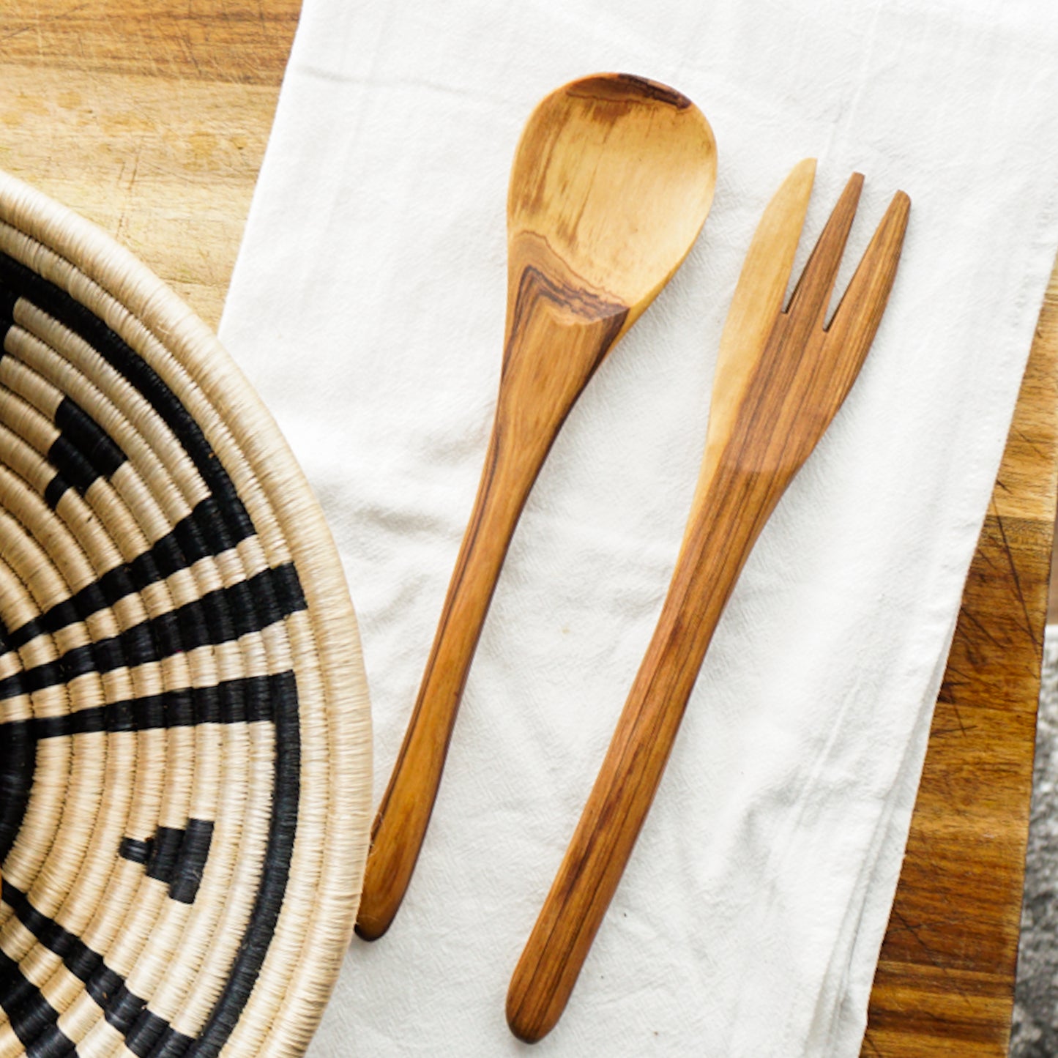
A gripper closing on the fork handle located at (x=634, y=755) needs an opening of about 1.6 cm.
Lengthwise, the spoon handle located at (x=478, y=572) comes in at around 20.0 cm.
A grasp on the fork tine located at (x=870, y=285) requires a jaw opening of about 1.2 cm.
In the real world, the longest dimension of the fork tine located at (x=870, y=285) is about 5.4 cm.
